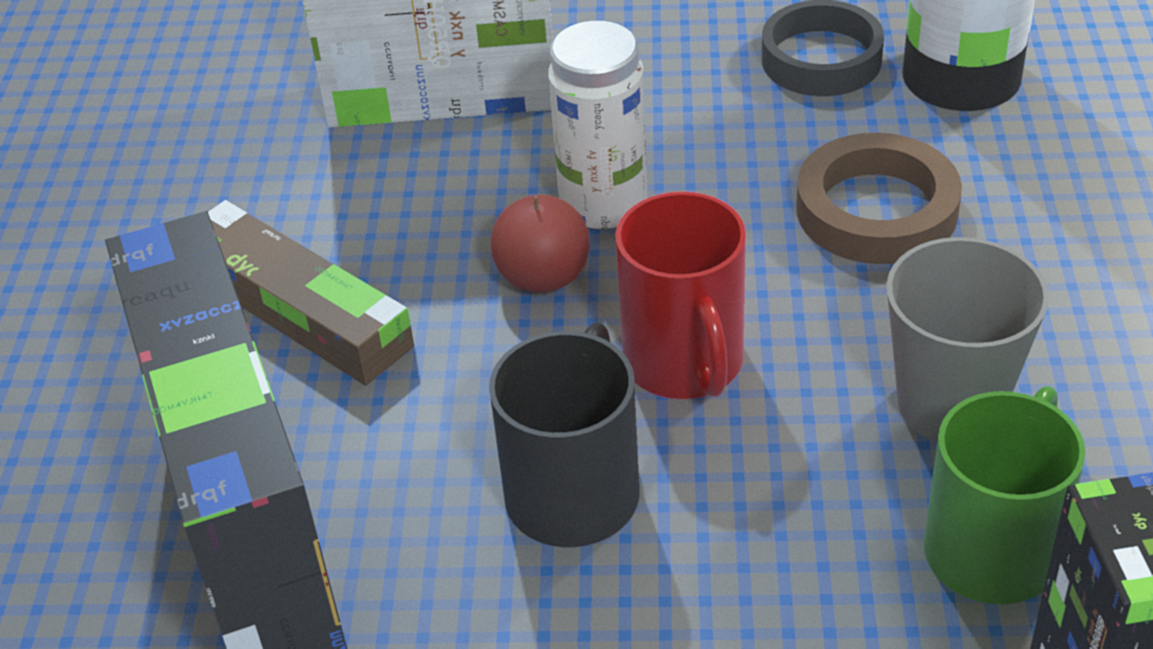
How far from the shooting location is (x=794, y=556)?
0.956 meters

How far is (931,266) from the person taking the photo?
3.285 feet

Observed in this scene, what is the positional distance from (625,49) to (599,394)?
238 mm

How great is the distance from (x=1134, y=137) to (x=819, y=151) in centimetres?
23.1

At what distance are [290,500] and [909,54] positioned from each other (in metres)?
0.643

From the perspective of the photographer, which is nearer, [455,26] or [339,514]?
[339,514]

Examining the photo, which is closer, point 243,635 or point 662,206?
point 243,635

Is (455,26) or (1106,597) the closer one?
(1106,597)

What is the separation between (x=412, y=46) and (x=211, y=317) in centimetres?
39.1

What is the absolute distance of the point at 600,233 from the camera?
1161 millimetres

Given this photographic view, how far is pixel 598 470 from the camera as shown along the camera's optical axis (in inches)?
36.54

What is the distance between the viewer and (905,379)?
988 mm

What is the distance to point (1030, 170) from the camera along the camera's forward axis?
1182 mm

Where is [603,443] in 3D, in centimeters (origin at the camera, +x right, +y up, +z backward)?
(1.5, -6.4, -91.6)

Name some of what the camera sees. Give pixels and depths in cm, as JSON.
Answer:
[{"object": "mug", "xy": [569, 467], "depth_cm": 92.0}]

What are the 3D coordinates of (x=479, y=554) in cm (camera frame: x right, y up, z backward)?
(-5.6, -13.2, -96.9)

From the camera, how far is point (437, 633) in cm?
93.2

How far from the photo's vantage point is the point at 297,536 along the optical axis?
2.702 ft
